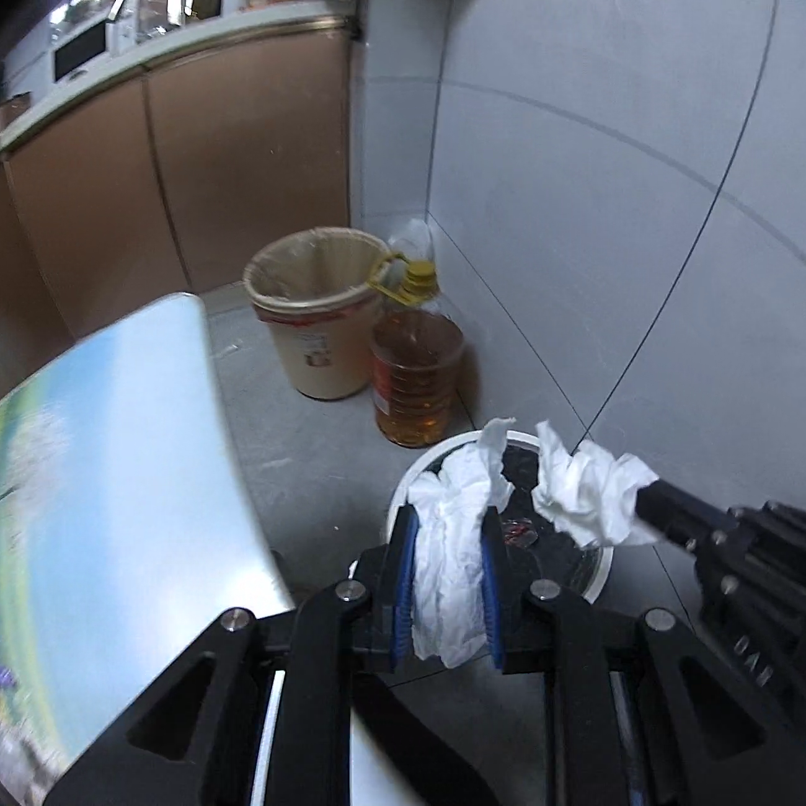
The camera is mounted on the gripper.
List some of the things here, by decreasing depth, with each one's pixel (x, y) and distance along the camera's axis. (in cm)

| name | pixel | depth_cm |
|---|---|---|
| beige trash can | [311, 291] | 74.3 |
| plastic oil bottle | [417, 350] | 58.6 |
| round trash bin | [558, 557] | 47.1 |

